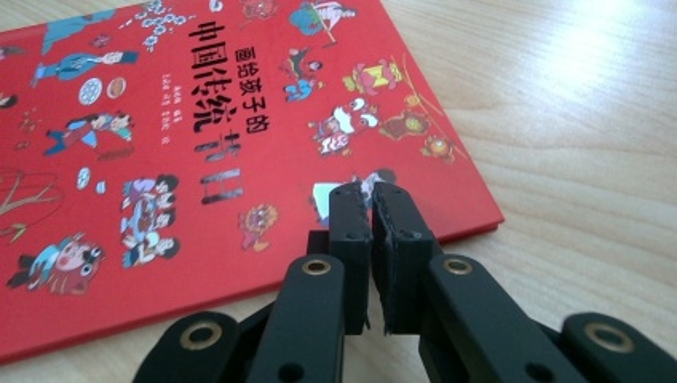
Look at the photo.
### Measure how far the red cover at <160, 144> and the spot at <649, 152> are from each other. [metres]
Approx. 0.191m.

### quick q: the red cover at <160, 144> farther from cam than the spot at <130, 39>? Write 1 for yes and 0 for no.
0

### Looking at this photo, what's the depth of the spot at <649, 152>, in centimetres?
Approx. 13.3cm.

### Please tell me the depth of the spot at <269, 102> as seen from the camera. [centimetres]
Approx. 14.6cm.

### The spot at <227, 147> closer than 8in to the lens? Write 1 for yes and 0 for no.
1

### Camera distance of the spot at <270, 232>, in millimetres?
Approx. 117mm.

